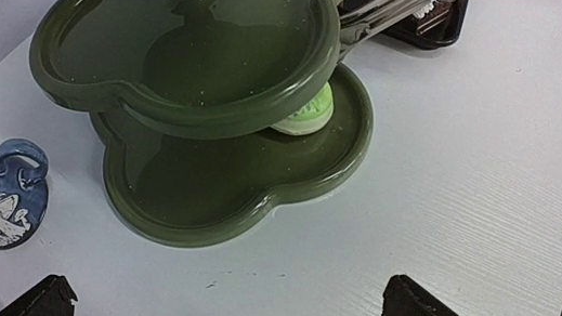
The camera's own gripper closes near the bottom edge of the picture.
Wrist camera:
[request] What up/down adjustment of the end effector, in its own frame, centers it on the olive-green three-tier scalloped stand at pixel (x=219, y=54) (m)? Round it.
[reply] Target offset 0.03 m up.
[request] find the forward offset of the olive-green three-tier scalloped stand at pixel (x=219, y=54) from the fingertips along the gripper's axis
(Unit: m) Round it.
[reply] About 0.14 m, forward only.
